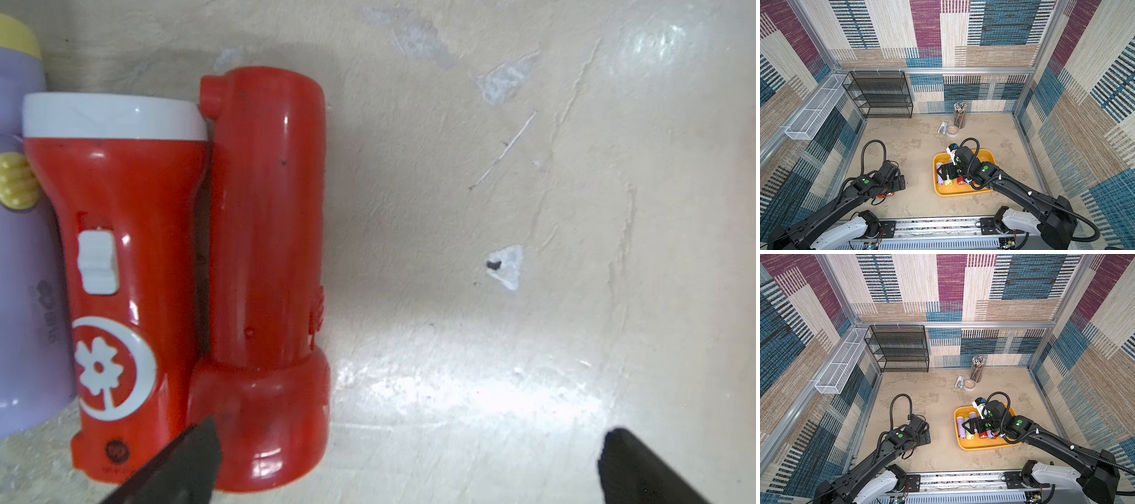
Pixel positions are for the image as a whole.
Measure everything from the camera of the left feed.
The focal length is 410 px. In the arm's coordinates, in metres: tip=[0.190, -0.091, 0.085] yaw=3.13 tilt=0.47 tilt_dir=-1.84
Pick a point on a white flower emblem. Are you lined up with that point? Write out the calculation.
White flower emblem: pixel (99, 368)
Going straight down, the gripper lands at: (391, 349)
Offset right in the image ≈ -0.090 m
Offset up in the image ≈ 0.009 m (measured parallel to the ground, though from here the point appears below the landing spot)
Image right, in the arm's axes = (cos(yaw), sin(yaw)) = (cos(3.13), sin(3.13)) = (-1.000, 0.012)
Image up, in the arm's axes = (-sin(yaw), cos(yaw)) = (-0.012, -1.000)
Move = offset right * image right + offset up * image up = -0.090 * (-1.000, 0.012) + 0.009 * (-0.012, -1.000) = (0.090, -0.010) m
Target = tip + move = (0.190, -0.091) + (0.090, -0.010) = (0.280, -0.101) m
Length of the move = sqrt(0.090^2 + (-0.010)^2) = 0.091 m
Lined up (within 0.02 m)? 0.091 >= 0.02, so no
